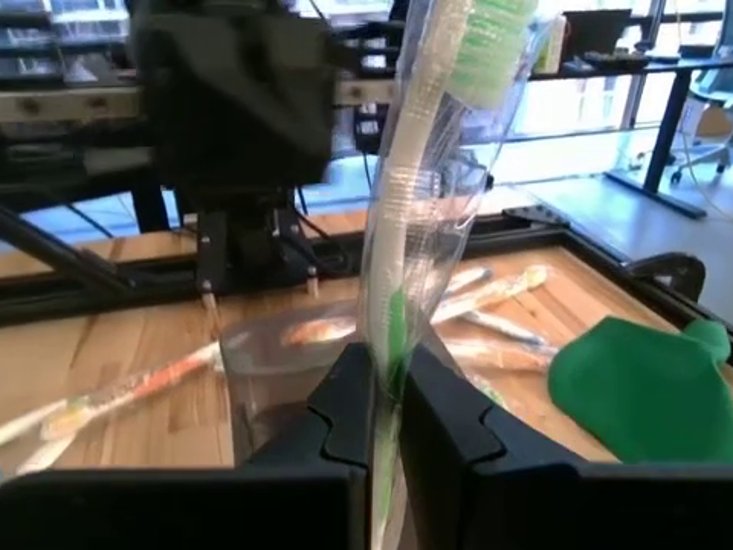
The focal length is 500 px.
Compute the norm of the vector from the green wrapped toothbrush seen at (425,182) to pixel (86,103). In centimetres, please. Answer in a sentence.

The green wrapped toothbrush seen at (425,182) and pixel (86,103) are 13.7 cm apart.

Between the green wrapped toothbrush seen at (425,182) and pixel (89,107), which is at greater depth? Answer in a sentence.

Measured from the camera, the farther of the green wrapped toothbrush seen at (425,182) and pixel (89,107) is pixel (89,107).

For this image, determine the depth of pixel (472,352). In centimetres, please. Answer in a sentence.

From the lens, pixel (472,352) is about 41.5 cm away.

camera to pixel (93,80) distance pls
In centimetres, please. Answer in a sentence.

The distance from the camera to pixel (93,80) comes out to 16.5 cm.

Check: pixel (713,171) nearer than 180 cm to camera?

no

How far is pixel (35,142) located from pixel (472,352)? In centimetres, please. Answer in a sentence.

Taking depth into account, pixel (35,142) and pixel (472,352) are 33.8 cm apart.

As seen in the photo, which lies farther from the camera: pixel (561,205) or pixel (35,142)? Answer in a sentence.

Of pixel (561,205) and pixel (35,142), the one with the larger depth is pixel (561,205).

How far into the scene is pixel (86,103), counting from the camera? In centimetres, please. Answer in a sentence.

Pixel (86,103) lies at roughly 16.6 cm from the camera.

